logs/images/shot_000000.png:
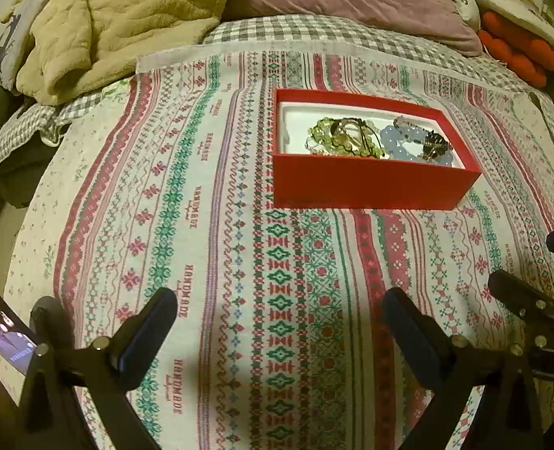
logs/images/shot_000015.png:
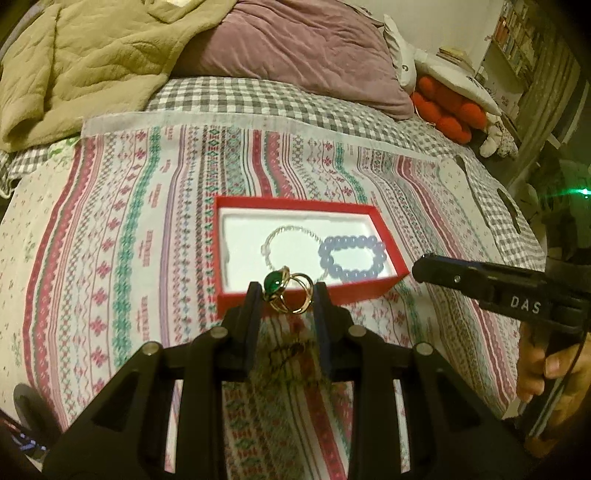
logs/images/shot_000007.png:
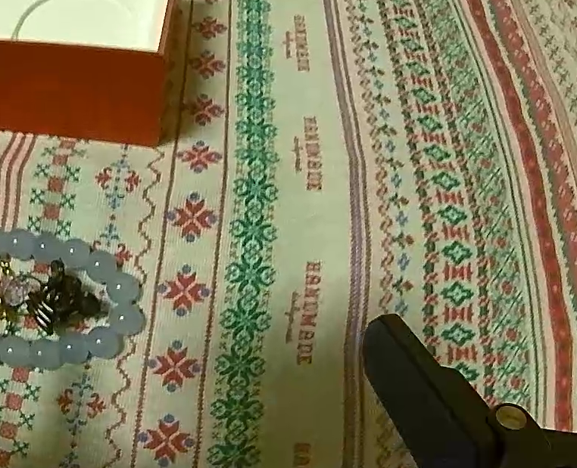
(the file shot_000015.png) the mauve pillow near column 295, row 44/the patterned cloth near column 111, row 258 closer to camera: the patterned cloth
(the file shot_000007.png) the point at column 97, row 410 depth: 0.144 metres
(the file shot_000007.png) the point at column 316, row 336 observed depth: 0.176 metres
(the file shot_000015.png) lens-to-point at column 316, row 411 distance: 0.149 metres
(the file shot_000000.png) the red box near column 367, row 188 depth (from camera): 0.173 metres
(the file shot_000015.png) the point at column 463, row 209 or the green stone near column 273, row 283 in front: the green stone near column 273, row 283
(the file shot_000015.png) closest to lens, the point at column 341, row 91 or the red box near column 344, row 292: the red box near column 344, row 292
